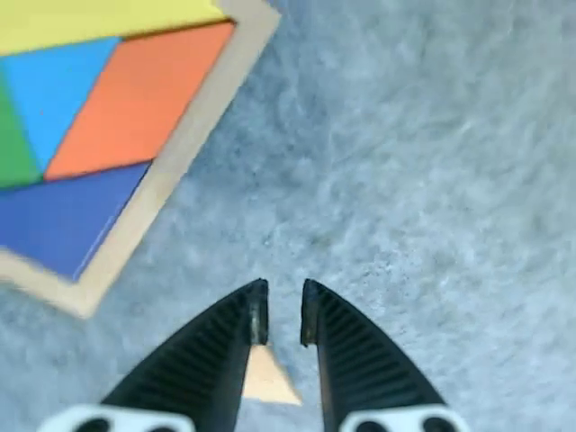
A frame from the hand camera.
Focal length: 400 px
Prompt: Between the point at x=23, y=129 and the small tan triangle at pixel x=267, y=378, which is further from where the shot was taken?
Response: small tan triangle at pixel x=267, y=378

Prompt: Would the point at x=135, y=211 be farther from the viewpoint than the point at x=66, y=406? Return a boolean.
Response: false

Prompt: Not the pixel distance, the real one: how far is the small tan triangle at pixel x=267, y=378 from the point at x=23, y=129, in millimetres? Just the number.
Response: 123

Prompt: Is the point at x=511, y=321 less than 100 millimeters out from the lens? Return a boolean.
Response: false

